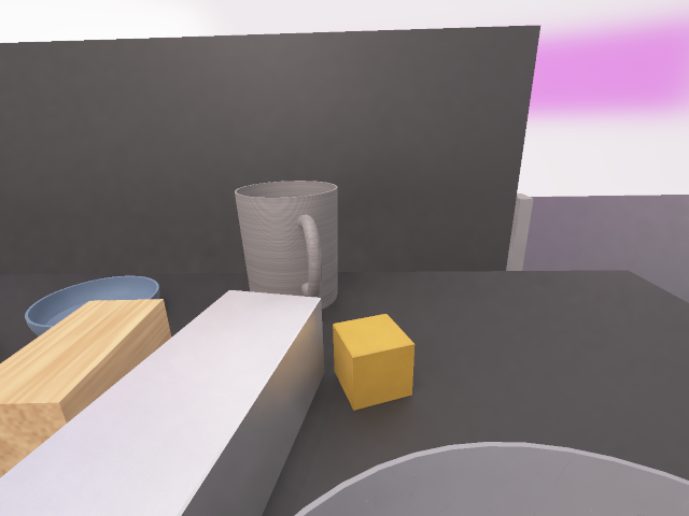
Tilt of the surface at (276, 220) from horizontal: 88 deg
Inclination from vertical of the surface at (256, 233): 2 deg
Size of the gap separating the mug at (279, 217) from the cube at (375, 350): 0.053 m
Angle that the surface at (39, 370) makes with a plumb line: 90 deg
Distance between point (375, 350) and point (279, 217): 0.132 m
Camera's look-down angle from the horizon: 20 deg
